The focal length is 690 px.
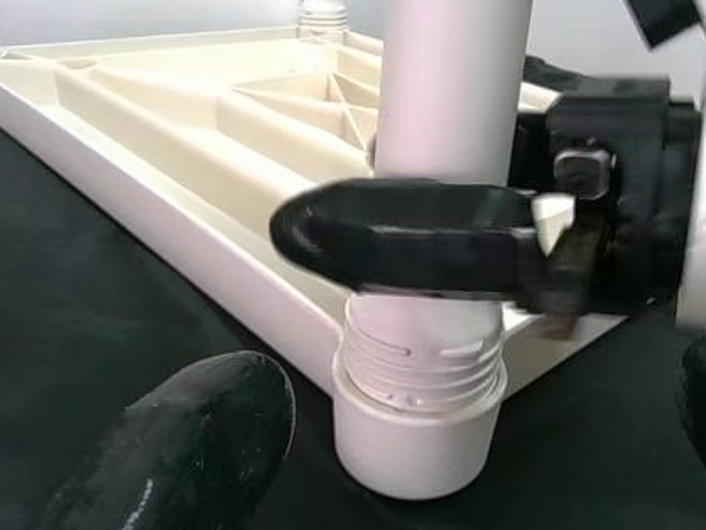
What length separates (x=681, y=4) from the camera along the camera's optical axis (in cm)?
13.9

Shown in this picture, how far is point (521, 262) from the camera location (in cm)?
13.7

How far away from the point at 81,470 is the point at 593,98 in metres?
0.13

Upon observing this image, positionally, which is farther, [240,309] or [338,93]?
[338,93]

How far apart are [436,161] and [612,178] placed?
0.04 m

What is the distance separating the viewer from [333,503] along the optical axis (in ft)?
0.61

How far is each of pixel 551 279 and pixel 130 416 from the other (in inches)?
3.57

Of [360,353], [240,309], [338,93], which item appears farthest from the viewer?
[338,93]

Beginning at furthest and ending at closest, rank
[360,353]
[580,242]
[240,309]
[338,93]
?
[338,93] → [240,309] → [360,353] → [580,242]

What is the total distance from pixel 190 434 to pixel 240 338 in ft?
0.61

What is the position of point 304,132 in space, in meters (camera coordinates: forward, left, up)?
(0.380, 0.025, 0.072)

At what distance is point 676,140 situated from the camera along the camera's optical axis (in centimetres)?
14.2

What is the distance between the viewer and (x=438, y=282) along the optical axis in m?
0.15

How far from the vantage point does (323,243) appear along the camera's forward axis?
15.1 centimetres

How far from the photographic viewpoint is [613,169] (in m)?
0.14

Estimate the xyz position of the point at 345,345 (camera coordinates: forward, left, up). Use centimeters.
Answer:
(19.0, 0.2, -2.2)

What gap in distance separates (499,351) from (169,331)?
12.5 centimetres

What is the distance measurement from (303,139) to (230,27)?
274 millimetres

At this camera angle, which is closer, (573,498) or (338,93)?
(573,498)

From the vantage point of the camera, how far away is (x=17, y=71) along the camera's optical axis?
444 millimetres

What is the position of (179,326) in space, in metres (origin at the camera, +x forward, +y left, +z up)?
(0.256, 0.062, -0.023)

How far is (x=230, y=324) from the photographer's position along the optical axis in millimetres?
262
